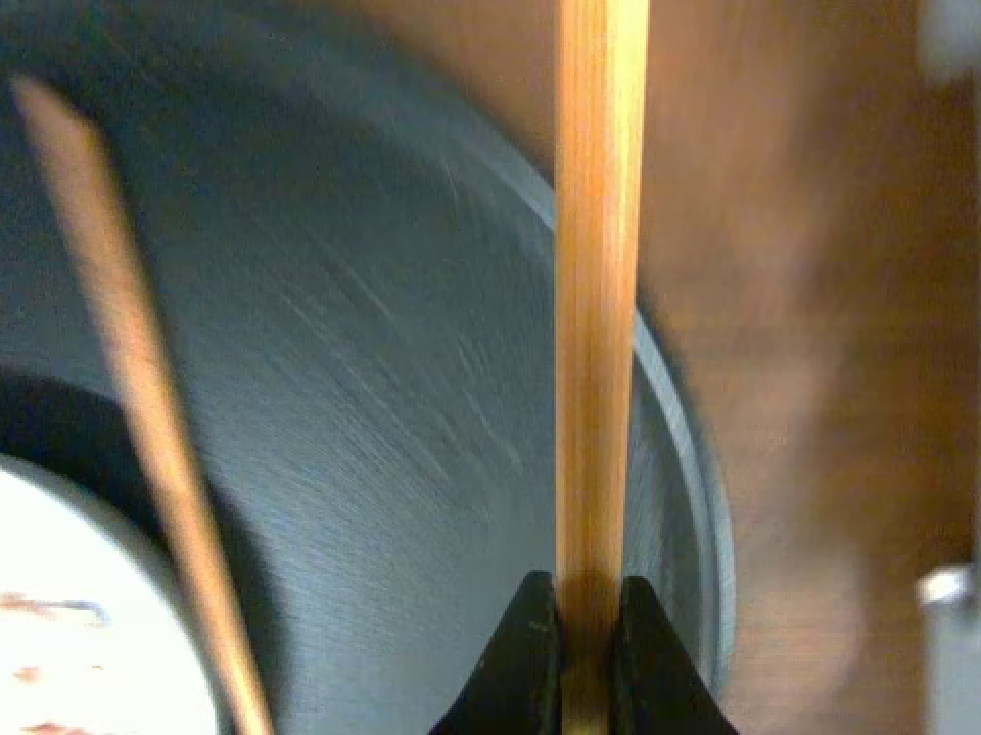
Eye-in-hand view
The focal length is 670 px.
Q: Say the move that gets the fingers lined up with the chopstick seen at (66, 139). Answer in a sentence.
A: The move is 5.4 inches left and 2.1 inches up.
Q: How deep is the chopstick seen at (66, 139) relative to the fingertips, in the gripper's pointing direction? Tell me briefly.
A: About 4.3 inches.
